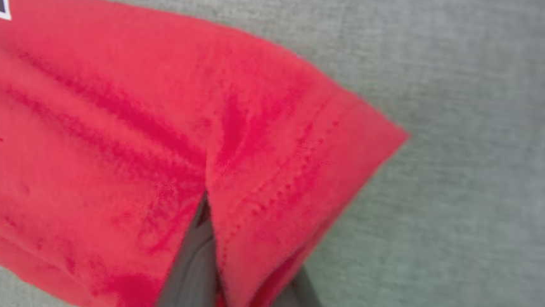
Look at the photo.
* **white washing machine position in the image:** Not found
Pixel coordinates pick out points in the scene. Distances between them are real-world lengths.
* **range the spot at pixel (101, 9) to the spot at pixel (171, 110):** 4.6 cm
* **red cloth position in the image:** (83, 109)
